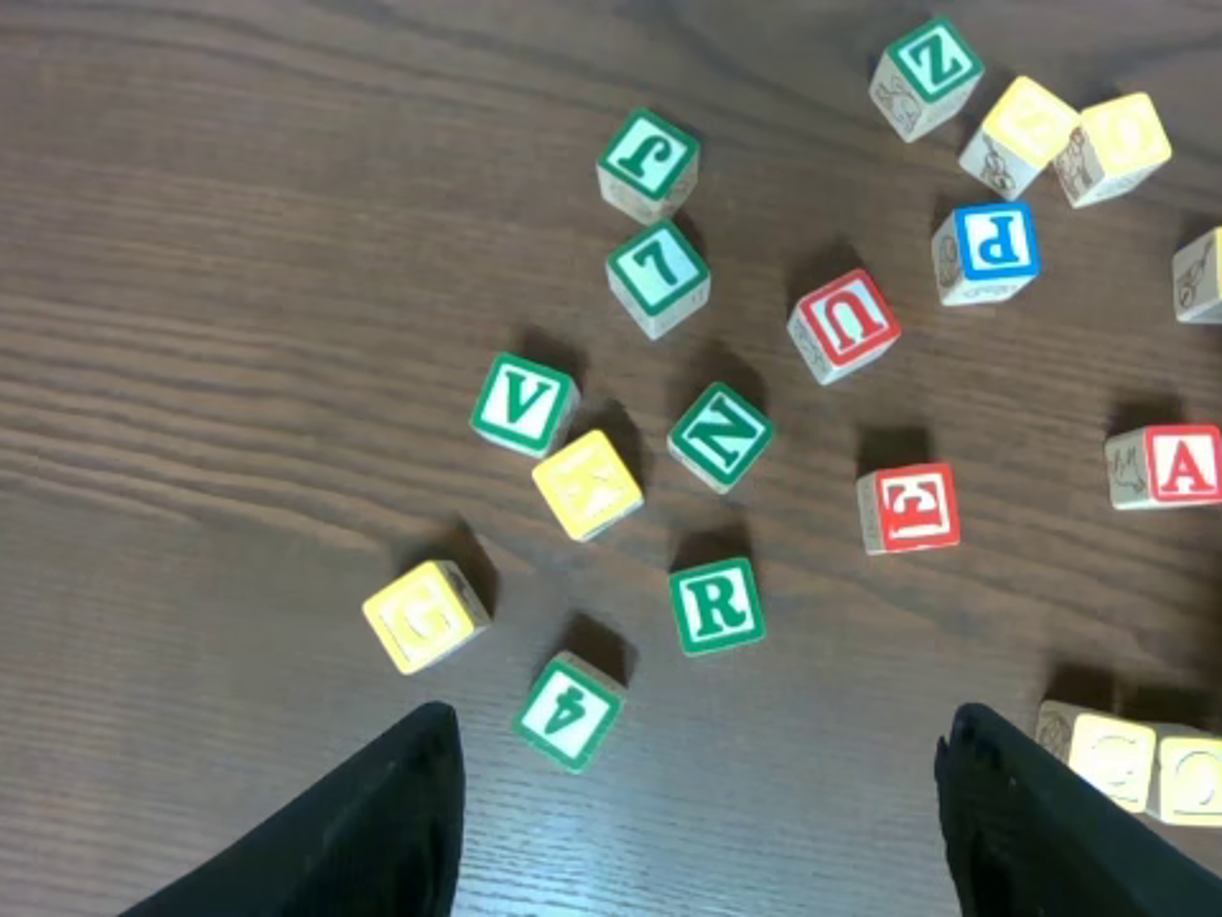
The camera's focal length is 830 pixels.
In reality, the yellow-edged block seen at (584, 482) is 2.9 centimetres wide.
